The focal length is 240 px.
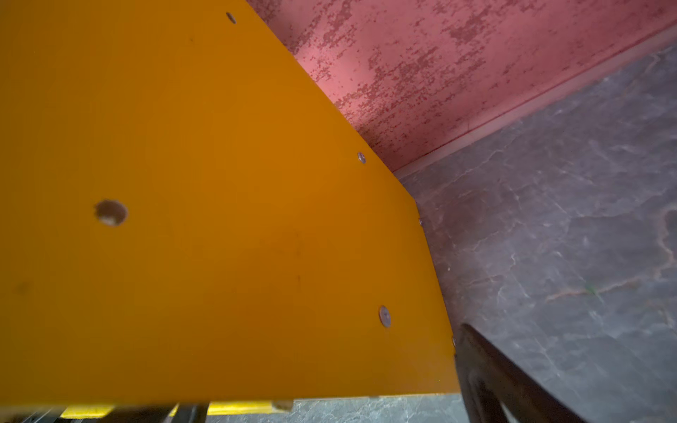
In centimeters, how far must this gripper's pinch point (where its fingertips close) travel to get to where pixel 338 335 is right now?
1.3

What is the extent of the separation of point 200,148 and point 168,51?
0.041 m

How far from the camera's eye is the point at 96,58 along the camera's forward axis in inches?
2.80

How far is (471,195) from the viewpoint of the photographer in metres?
0.281

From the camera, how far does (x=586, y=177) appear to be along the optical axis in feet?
0.717

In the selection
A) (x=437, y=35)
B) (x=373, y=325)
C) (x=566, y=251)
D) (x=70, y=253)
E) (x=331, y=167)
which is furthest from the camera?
(x=437, y=35)

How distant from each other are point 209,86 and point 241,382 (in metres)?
0.105

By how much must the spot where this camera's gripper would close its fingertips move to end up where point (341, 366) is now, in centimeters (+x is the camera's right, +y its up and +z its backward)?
(0.4, -1.3, -0.6)

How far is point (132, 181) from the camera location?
0.066 metres

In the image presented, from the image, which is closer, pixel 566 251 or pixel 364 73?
pixel 566 251

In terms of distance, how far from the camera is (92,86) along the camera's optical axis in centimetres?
6.7

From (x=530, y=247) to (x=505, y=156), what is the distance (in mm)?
105

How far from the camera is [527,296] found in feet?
0.687

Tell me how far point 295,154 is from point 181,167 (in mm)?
64

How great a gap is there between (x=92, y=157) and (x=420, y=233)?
281 mm

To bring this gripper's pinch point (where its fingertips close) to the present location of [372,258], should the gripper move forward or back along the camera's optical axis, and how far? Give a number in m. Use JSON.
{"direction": "forward", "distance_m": 0.065}

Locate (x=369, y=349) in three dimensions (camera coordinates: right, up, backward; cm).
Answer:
(1.8, -6.8, -12.0)

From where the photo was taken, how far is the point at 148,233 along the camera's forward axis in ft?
0.211

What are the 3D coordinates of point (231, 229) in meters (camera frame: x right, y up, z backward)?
(-0.036, -0.008, -0.084)

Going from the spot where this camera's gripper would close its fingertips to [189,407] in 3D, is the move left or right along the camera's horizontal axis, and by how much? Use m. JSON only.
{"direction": "left", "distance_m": 0.048}

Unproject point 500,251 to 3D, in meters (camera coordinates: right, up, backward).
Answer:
(0.166, -0.043, -0.237)

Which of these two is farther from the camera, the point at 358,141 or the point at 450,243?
the point at 450,243

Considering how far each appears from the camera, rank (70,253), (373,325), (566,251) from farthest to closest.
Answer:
1. (566,251)
2. (373,325)
3. (70,253)

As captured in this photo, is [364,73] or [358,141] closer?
[358,141]

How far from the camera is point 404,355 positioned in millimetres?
144

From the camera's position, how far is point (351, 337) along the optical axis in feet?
0.367

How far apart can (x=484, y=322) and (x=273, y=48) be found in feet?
0.913
